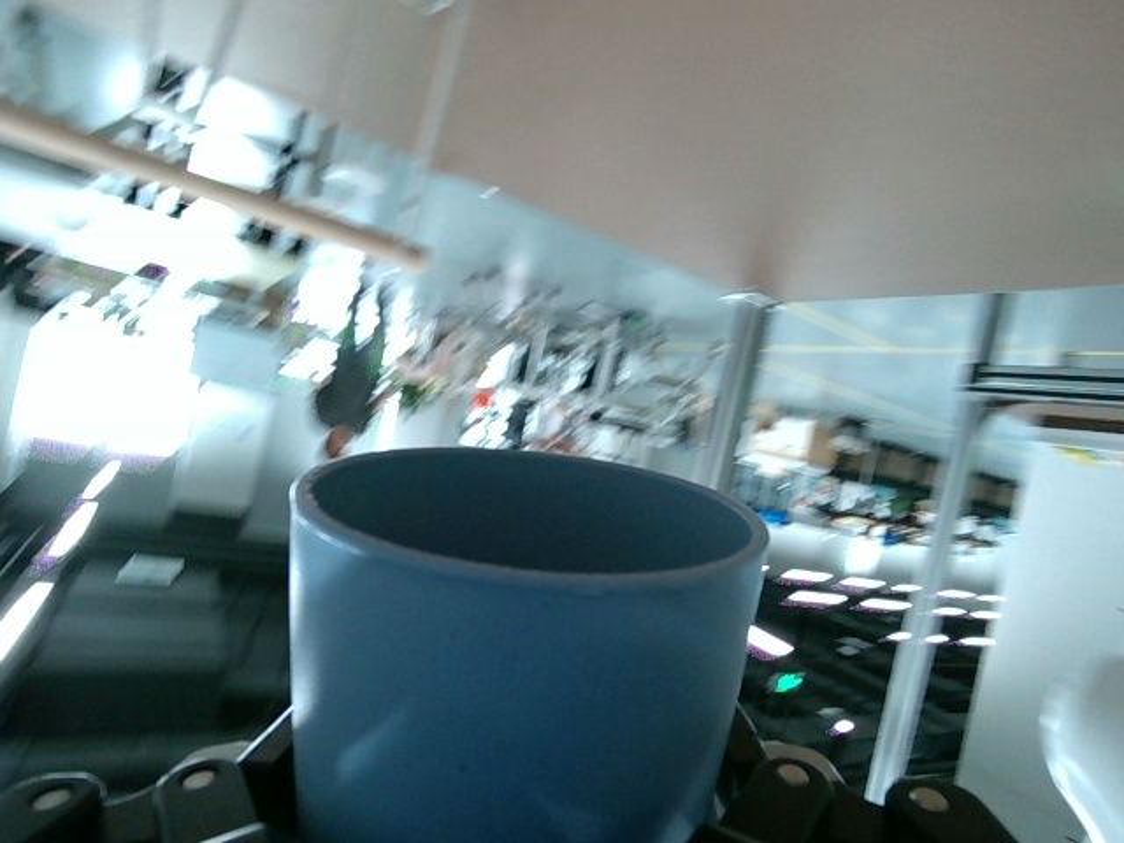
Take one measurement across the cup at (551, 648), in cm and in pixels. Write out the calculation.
Real size ≈ 6.4 cm
Opposite edges: (290, 641), (744, 654)
Apparent size = √((744 − 290)² + (654 − 641)²) = 454 px
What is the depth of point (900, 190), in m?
0.512
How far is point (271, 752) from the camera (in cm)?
11.4
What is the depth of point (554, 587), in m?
0.078
